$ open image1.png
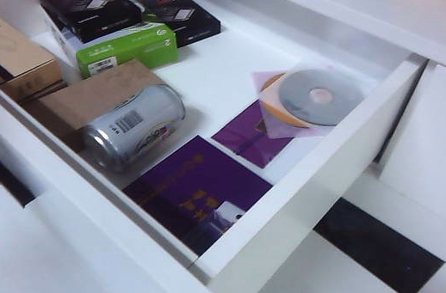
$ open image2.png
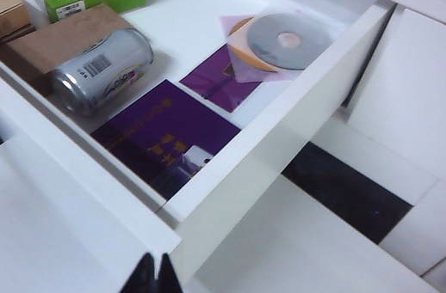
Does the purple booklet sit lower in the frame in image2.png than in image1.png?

No

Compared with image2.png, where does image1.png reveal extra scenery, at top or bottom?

Top

